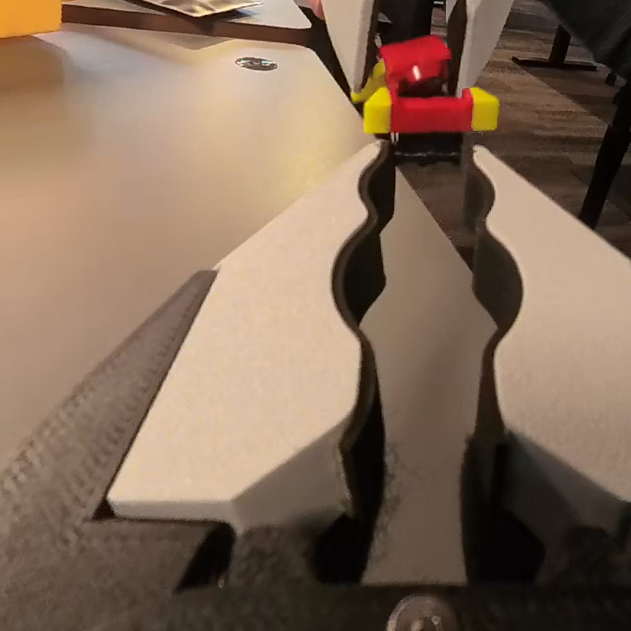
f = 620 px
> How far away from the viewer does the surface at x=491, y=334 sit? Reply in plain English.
From the viewpoint of this photo, the surface at x=491, y=334 is 26.9 cm away.
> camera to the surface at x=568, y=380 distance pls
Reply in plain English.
By my estimate, the surface at x=568, y=380 is 7.5 cm from the camera.
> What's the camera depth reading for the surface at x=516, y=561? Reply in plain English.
The distance between the lens and the surface at x=516, y=561 is 18.8 cm.
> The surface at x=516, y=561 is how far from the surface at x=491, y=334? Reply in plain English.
Between the surface at x=491, y=334 and the surface at x=516, y=561, the distance is 10.5 cm.
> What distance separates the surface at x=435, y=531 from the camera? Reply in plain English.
The distance from the camera to the surface at x=435, y=531 comes out to 19.5 cm.
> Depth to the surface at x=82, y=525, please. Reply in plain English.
Seen from the camera, the surface at x=82, y=525 lies at a depth of 7.1 cm.
